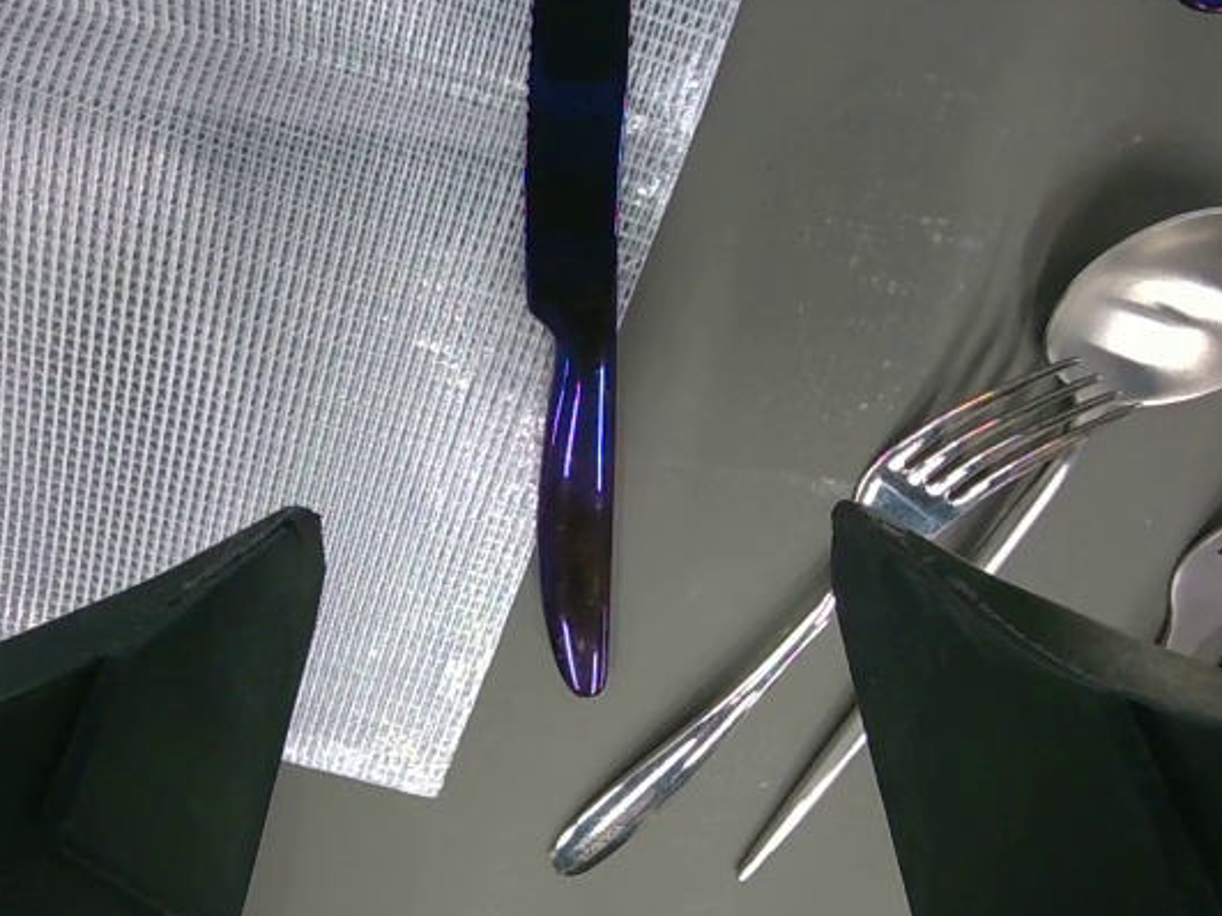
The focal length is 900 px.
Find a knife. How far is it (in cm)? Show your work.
Position in the image: (578, 318)
Edge pixels: (525, 274), (614, 277)
Size in pixels = sqrt((614 - 525)^2 + (277 - 274)^2) = 89 px
Physical size ≈ 1.8 cm
Distance from the camera = focal length * physical size / size in pixels = 900 * 1.8 / 89 = 18.2 cm
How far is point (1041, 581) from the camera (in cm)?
22.1
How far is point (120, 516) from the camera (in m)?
0.211
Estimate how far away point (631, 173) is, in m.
0.180
